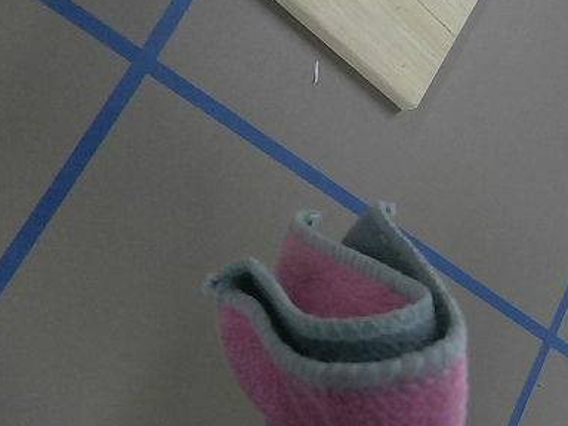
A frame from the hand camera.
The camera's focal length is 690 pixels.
Operator: Could you estimate how far the surface at (39, 203) is from the camera? Answer in a sentence.
Robot: From where the picture was taken, the surface at (39, 203) is about 15 inches away.
Operator: Does the surface at (73, 46) or the surface at (494, 129) sit farther from the camera? Answer in a sentence.
Robot: Between the surface at (73, 46) and the surface at (494, 129), the one lying at greater depth is the surface at (494, 129).
Operator: Depth reading at the surface at (167, 45)? Answer in a sentence.
Robot: From where the picture was taken, the surface at (167, 45) is about 16 inches away.
Operator: Please report the distance between the lens and the surface at (431, 417). Answer in a sentence.
Robot: Along the camera's viewing axis, the surface at (431, 417) is 5 inches out.
Operator: Tell me the distance between the camera and the surface at (11, 133). Answer in a sentence.
Robot: The camera is separated from the surface at (11, 133) by 15 inches.
Operator: Estimate depth: the surface at (40, 312). Answer in a sentence.
Robot: Judging by eye, the surface at (40, 312) is 15 inches from the camera.
Operator: Give me the direct distance from the surface at (11, 133) to the surface at (494, 129). Answer in a sentence.
Robot: A straight line from the surface at (11, 133) to the surface at (494, 129) would be 13 inches long.
